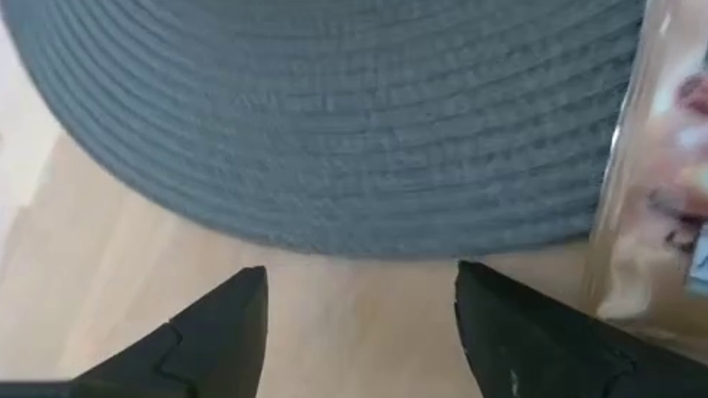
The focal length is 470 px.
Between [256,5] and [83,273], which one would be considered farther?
[83,273]

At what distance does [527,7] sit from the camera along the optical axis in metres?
0.116

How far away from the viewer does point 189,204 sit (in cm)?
16.0

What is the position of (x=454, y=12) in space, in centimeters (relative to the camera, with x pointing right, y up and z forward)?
(2.6, 4.8, 12.4)

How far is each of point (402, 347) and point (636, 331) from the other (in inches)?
2.07

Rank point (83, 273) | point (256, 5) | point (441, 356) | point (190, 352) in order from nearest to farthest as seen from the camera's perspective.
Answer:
point (190, 352) → point (441, 356) → point (256, 5) → point (83, 273)

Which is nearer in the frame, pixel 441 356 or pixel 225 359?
pixel 225 359

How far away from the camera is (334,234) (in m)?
0.135

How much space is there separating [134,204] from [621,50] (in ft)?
0.526

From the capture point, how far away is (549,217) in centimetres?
11.3

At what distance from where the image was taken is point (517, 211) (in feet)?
0.377

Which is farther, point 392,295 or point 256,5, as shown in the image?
point 256,5

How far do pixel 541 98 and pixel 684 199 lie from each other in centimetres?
3.6

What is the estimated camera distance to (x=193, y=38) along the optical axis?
162 mm

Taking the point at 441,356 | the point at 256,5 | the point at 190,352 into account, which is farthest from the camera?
the point at 256,5

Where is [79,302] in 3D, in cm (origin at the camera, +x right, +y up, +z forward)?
(-11.2, -4.2, 18.2)

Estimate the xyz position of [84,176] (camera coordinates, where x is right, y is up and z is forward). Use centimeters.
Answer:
(-11.2, 0.9, 18.6)

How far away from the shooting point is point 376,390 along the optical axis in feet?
0.419

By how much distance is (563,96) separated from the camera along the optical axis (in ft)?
0.368

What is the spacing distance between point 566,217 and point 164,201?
0.129 m

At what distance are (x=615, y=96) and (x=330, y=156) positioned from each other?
0.072m

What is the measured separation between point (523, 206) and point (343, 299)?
0.177 ft

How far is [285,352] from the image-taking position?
14.0 cm
